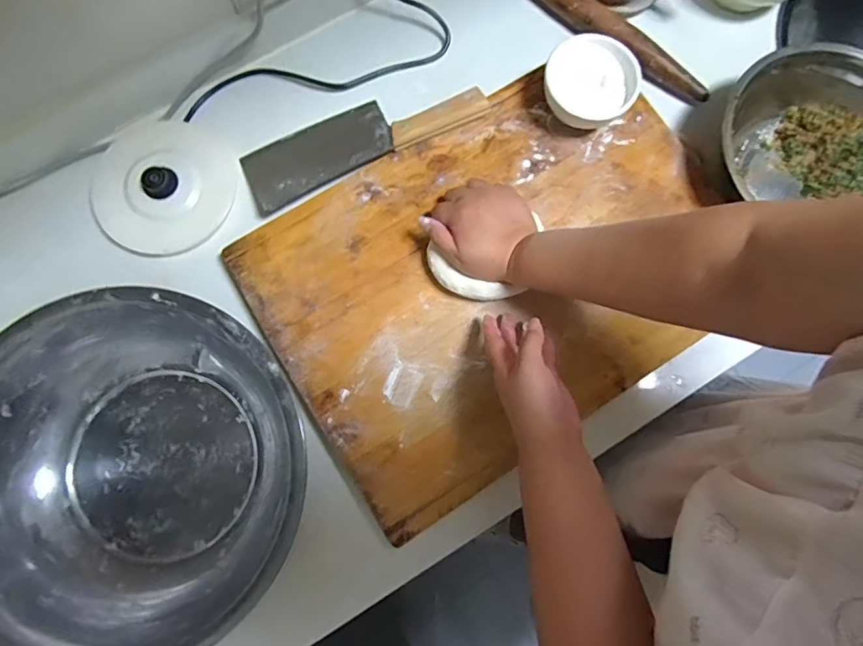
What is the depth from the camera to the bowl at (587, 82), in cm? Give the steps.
Edge pixels: (543, 81), (641, 81)
Physical span parallel to the image plane: about 10.7 cm
Apparent span = 641 - 543 = 98 px
Focal length: about 520 px
Depth = focal length * physical span / apparent span = 520 * 10.7 / 98 = 56.8 cm
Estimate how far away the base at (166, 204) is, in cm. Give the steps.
Edge pixels: (90, 190), (237, 190)
Physical span parallel to the image plane: about 16.0 cm
Apparent span = 237 - 90 = 147 px
Depth = focal length * physical span / apparent span = 520 * 16.0 / 147 = 56.6 cm
